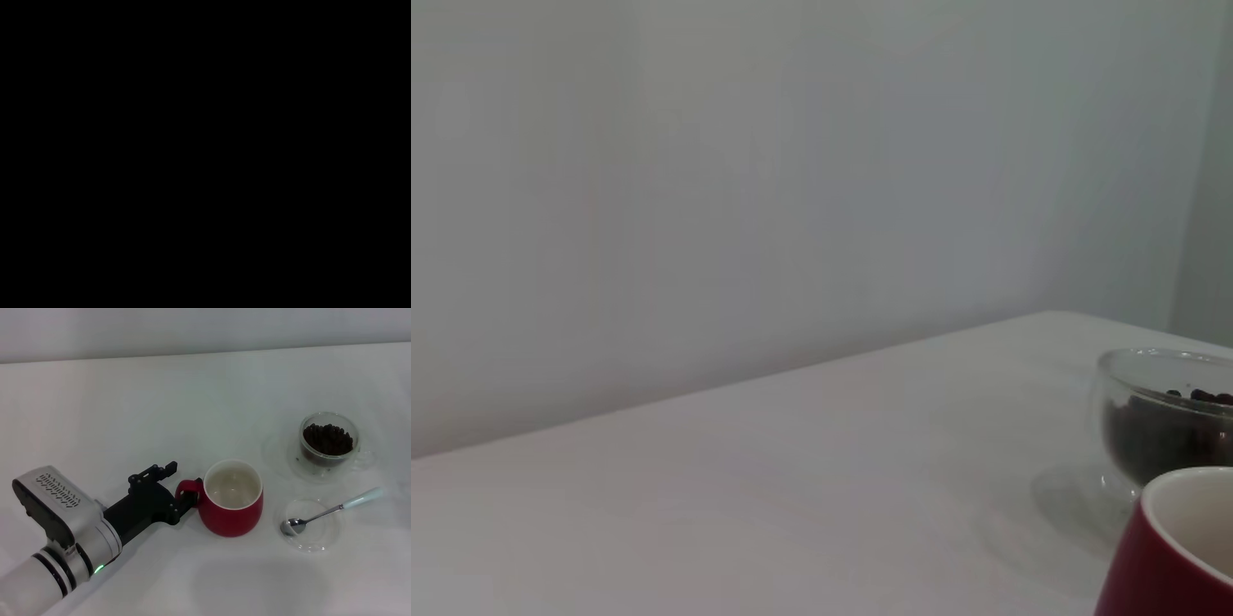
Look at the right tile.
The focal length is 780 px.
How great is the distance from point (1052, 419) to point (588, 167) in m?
0.330

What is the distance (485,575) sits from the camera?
1.075 ft

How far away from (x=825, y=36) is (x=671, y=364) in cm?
24.2

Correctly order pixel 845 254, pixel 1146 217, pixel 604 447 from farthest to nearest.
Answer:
1. pixel 1146 217
2. pixel 845 254
3. pixel 604 447

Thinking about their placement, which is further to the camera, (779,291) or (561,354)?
(779,291)

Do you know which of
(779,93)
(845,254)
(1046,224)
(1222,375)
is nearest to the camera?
(1222,375)

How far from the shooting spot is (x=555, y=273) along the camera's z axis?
44.7 centimetres

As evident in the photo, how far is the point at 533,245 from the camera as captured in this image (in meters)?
0.433

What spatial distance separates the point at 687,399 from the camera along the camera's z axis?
0.517 m

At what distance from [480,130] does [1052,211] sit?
1.752 ft

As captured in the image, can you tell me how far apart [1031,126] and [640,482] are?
1.565 ft

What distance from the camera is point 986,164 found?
673 mm

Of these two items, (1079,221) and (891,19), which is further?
(1079,221)

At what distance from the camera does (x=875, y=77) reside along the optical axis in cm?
56.6

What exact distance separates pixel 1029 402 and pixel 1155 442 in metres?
0.215

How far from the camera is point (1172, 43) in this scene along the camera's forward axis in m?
0.810

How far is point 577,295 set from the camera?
1.513ft

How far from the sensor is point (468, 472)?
0.410 metres

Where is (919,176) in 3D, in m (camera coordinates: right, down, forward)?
(0.085, -0.108, 0.625)

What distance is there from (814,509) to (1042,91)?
46.9 cm

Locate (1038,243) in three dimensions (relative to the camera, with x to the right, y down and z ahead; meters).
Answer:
(0.216, -0.066, 0.753)

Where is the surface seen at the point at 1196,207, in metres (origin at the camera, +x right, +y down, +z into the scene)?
(0.446, -0.122, 0.920)

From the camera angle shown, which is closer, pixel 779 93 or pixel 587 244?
pixel 587 244
